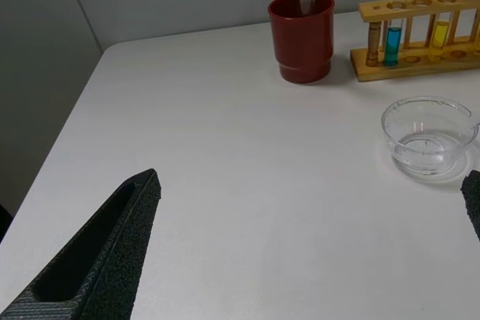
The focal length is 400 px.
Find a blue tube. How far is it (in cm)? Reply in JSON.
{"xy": [393, 33], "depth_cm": 48.0}
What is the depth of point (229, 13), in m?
0.662
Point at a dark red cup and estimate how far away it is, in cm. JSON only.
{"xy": [300, 33], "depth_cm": 46.8}
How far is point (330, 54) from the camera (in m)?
0.505
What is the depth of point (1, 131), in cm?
83.1
